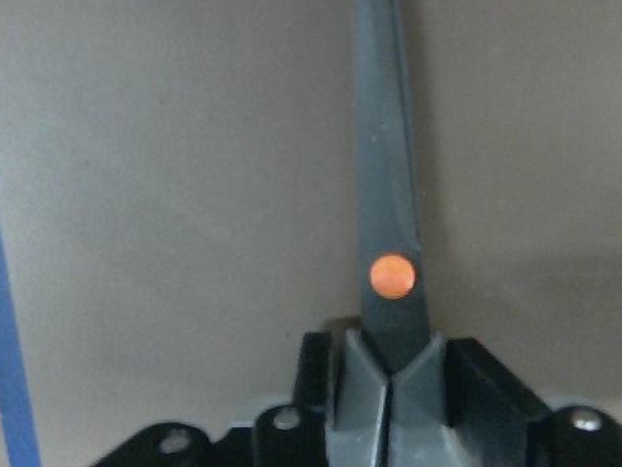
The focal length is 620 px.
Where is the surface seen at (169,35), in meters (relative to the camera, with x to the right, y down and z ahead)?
(-0.033, -0.046, 0.144)

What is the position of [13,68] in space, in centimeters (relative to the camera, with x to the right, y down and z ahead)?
(-7.1, -4.0, 15.2)

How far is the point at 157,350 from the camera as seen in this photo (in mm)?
165

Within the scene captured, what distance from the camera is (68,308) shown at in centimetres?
16.6

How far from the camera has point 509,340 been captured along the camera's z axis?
0.148 m

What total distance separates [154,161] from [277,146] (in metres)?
0.031

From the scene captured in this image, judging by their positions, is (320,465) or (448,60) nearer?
(320,465)

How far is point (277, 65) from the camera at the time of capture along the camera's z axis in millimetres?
141

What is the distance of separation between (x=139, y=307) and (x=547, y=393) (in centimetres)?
10.4

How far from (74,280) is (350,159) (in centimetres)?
7.8

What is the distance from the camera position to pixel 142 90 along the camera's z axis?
14.8 cm

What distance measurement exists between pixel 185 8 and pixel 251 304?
0.072 m

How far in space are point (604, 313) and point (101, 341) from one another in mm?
126

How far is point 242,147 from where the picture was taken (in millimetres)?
147

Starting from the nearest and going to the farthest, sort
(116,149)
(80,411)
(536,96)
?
1. (536,96)
2. (116,149)
3. (80,411)

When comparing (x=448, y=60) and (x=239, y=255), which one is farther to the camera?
(x=239, y=255)

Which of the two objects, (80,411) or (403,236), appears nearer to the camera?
(403,236)

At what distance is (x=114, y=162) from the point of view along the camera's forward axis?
0.505 feet

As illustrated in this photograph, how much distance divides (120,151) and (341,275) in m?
0.061

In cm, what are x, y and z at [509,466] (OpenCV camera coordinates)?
(3.7, 4.3, 11.3)

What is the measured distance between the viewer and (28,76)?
15.2 cm

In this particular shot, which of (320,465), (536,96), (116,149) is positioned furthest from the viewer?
(116,149)

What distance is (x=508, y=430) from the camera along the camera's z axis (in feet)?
0.371
